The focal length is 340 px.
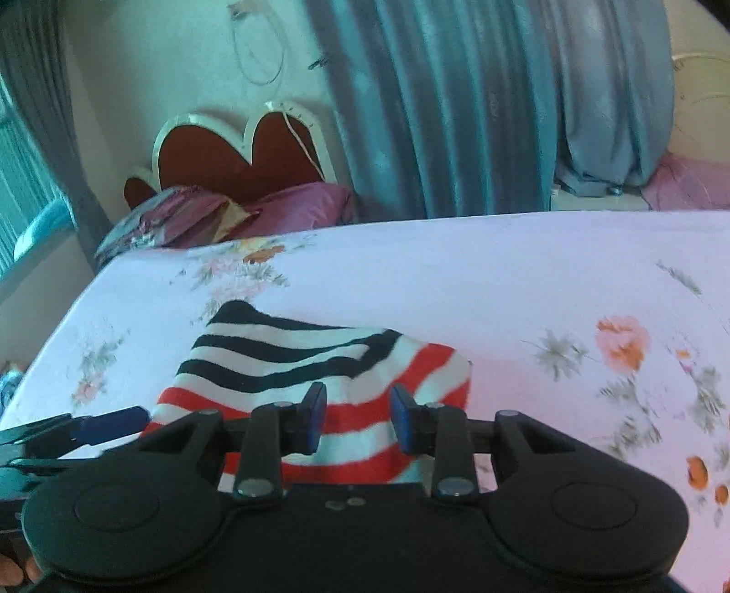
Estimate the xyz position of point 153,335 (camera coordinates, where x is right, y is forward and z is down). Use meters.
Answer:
(-0.262, 0.384, 0.033)

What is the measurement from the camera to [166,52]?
116.7 cm

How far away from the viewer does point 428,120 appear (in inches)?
45.47

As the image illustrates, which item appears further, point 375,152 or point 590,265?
point 375,152

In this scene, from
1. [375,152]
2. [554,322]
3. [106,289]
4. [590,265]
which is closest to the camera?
[554,322]

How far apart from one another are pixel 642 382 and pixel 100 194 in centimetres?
239.4

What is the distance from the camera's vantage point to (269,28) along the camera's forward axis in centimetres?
106.5

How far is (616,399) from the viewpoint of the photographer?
0.185 meters

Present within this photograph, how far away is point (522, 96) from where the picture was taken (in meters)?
1.002

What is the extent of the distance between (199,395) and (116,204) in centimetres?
215.9

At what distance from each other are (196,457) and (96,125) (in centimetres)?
246.6

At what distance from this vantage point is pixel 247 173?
1.503m

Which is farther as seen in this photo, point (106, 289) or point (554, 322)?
point (106, 289)

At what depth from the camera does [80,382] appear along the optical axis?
1.148 feet

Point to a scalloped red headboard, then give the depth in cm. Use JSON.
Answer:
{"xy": [237, 155], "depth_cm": 145.5}

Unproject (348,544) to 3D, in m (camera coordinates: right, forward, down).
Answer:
(-0.001, 0.044, 0.037)

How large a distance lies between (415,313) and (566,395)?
15.1 cm

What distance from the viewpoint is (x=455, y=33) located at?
0.897 metres
